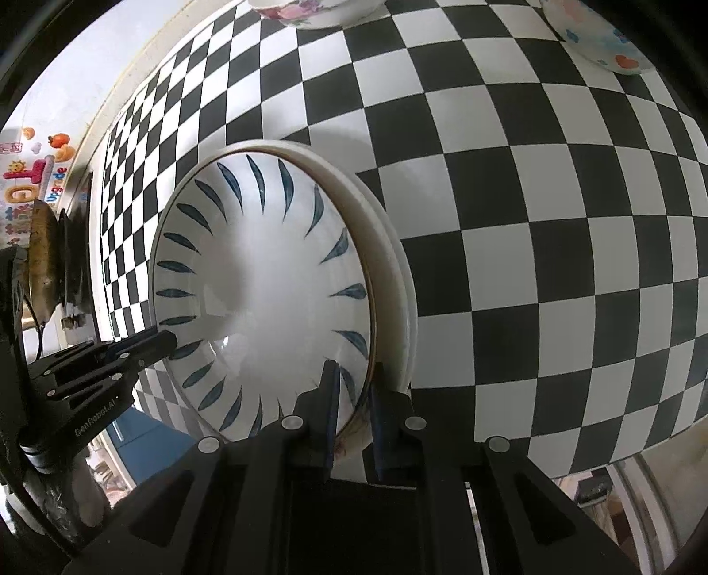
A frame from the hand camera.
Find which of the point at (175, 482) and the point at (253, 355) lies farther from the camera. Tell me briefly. The point at (253, 355).
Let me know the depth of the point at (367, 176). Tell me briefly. 14.7 cm or so.
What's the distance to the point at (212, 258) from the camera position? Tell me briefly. I'd estimate 16.0 cm.
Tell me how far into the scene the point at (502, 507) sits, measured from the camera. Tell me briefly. 4.1 cm or so.
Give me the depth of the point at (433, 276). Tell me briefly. Roughly 14.3 cm from the viewpoint.
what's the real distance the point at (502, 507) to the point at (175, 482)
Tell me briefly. approx 7.6 cm
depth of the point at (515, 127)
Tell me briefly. Estimated at 11.1 cm.
